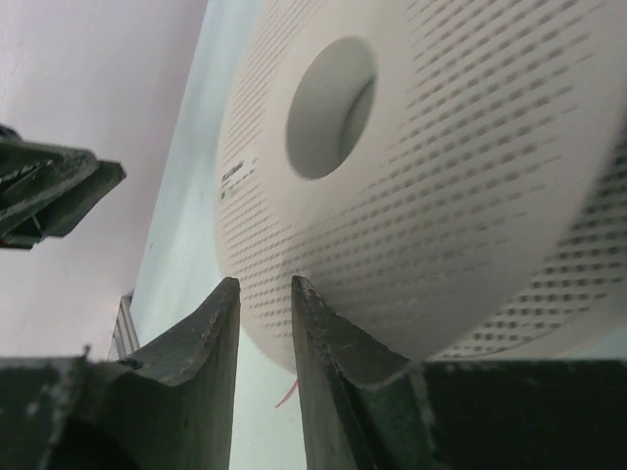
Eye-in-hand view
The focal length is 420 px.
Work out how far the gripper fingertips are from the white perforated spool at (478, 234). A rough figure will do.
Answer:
74 millimeters
